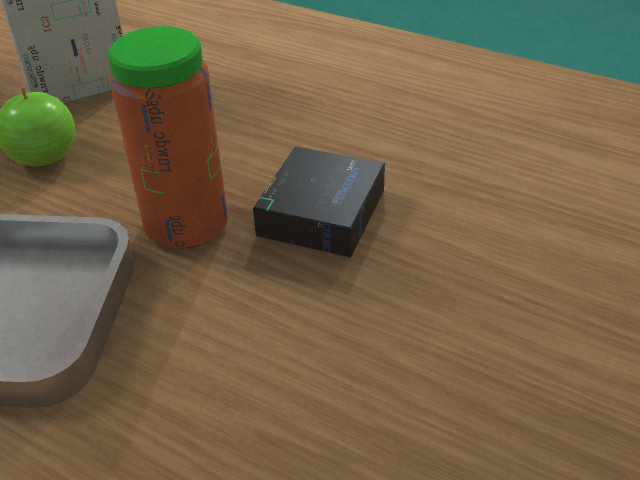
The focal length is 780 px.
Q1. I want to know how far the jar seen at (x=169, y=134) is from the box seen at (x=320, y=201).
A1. Approximately 12.1 cm

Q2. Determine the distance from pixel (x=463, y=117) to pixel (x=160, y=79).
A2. Approximately 30.9 cm

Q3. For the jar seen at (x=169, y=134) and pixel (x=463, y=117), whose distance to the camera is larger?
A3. Pixel (x=463, y=117)

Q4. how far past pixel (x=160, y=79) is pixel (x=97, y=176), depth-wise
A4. Approximately 16.3 cm

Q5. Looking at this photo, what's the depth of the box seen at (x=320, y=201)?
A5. Approximately 55.4 cm

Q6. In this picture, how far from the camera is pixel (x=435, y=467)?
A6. Approximately 42.1 cm

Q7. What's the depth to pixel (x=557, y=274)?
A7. Approximately 53.1 cm

